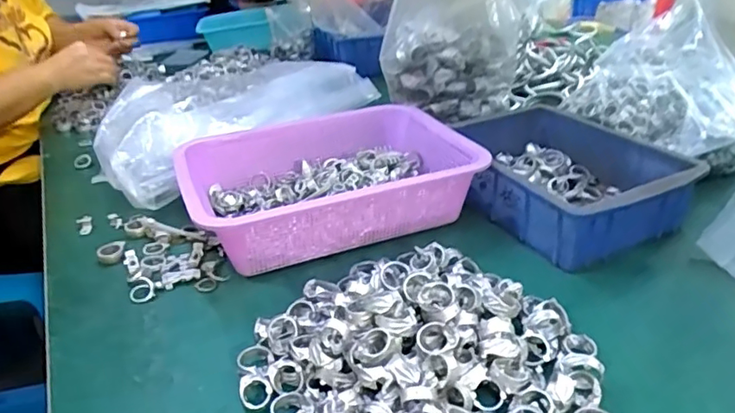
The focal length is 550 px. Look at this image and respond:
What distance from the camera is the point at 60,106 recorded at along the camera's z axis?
963 mm

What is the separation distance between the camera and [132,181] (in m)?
0.602

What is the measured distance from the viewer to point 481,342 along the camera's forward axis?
400 mm

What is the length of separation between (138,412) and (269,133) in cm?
36.5

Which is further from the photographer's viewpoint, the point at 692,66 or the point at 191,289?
the point at 692,66

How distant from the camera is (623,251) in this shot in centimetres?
54.2

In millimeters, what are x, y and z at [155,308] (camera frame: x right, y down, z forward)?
(-192, 92, 500)

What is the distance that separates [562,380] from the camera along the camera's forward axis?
1.228 ft

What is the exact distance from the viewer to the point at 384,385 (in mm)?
370

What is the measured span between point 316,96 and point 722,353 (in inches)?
21.44

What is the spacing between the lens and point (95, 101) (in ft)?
3.012

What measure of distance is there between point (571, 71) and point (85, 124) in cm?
82.3

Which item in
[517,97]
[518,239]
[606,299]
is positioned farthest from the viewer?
[517,97]

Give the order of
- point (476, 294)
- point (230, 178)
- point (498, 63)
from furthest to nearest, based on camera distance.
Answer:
point (498, 63) > point (230, 178) > point (476, 294)

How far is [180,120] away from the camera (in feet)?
2.242

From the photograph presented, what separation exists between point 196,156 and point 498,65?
1.359 feet

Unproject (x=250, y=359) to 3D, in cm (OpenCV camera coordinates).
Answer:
(-9.0, 11.7, 42.4)

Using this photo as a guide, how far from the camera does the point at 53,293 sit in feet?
1.737

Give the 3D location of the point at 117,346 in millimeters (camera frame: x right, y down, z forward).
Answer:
(-205, 114, 454)

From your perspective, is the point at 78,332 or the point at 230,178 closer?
the point at 78,332

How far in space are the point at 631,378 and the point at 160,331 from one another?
37.2 cm

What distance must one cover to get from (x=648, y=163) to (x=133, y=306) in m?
0.540

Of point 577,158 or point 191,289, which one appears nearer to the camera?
point 191,289
